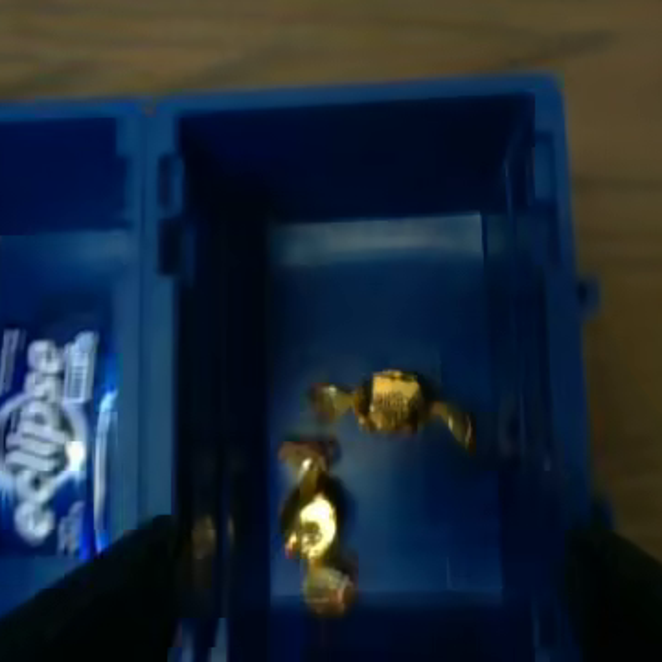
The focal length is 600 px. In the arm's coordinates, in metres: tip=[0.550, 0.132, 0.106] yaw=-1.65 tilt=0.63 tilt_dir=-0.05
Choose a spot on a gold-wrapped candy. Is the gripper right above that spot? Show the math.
Gold-wrapped candy: at (394, 403)
Going straight down, the gripper lands at: (395, 468)
Error right in the picture: about -0.001 m
Error up in the picture: about 0.022 m
Picture right, in the arm's axes = (cos(yaw), sin(yaw)) = (cos(-1.65), sin(-1.65)) = (-0.079, -0.997)
Picture up, in the arm's axes = (-sin(yaw), cos(yaw)) = (0.997, -0.079)
Move = error right * picture right + error up * picture up = -0.001 * (-0.079, -0.997) + 0.022 * (0.997, -0.079) = (0.022, -0.001) m
Goal = tip + move = (0.550, 0.132) + (0.022, -0.001) = (0.572, 0.131) m
Distance to move = sqrt(0.022^2 + (-0.001)^2) = 0.022 m
Lined up (within 0.02 m)? 0.022 >= 0.02, so no
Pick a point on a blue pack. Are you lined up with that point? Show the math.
Blue pack: at (54, 407)
Going straight down, the gripper lands at: (395, 468)
Error right in the picture: about -0.106 m
Error up in the picture: about 0.019 m
Picture right, in the arm's axes = (cos(yaw), sin(yaw)) = (cos(-1.65), sin(-1.65)) = (-0.079, -0.997)
Picture up, in the arm's axes = (-sin(yaw), cos(yaw)) = (0.997, -0.079)
Move = error right * picture right + error up * picture up = -0.106 * (-0.079, -0.997) + 0.019 * (0.997, -0.079) = (0.027, 0.104) m
Goal = tip + move = (0.550, 0.132) + (0.027, 0.104) = (0.577, 0.236) m
Distance to move = sqrt(0.027^2 + 0.104^2) = 0.107 m
Lined up (within 0.02 m)? 0.107 >= 0.02, so no
